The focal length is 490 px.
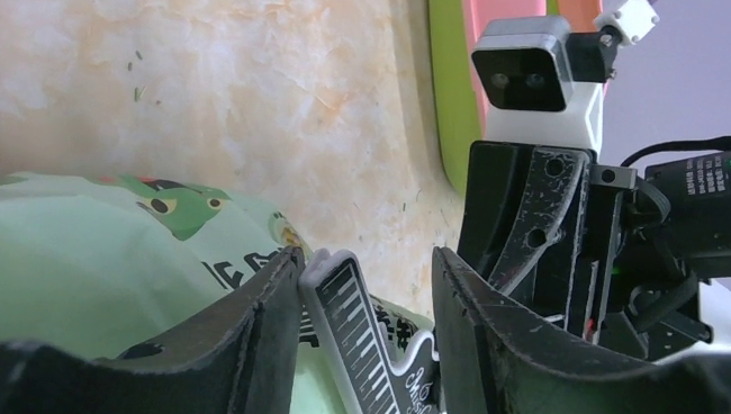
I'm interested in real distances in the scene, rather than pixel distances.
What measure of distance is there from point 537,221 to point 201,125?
0.232 metres

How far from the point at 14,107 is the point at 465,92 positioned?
1.329 feet

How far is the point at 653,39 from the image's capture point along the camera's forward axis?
780 millimetres

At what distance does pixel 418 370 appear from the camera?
175mm

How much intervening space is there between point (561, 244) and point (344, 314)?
4.83 inches

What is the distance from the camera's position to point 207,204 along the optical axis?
226 millimetres

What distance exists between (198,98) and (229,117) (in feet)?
0.089

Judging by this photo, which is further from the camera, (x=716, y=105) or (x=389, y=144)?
(x=716, y=105)

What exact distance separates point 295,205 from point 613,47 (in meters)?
0.254

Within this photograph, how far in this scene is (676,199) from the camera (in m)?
0.257

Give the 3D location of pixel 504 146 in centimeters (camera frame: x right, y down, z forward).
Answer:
(6.6, -2.9, 23.0)

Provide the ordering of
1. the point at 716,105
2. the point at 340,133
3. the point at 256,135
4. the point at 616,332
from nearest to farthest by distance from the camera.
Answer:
the point at 616,332, the point at 256,135, the point at 340,133, the point at 716,105

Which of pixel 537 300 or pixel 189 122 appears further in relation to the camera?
pixel 189 122

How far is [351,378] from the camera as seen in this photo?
0.481 ft

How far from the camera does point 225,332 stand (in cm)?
8.4

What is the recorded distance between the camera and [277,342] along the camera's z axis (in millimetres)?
103

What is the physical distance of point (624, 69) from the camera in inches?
31.97

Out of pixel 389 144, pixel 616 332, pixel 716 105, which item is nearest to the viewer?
pixel 616 332

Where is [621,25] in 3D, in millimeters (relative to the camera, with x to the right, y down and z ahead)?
(114, -81, 213)

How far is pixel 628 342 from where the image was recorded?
30.3cm

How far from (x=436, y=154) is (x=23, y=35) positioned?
40.9 centimetres

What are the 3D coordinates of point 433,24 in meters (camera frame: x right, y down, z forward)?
(0.080, -0.216, 0.569)

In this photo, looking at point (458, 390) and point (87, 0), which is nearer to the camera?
point (458, 390)
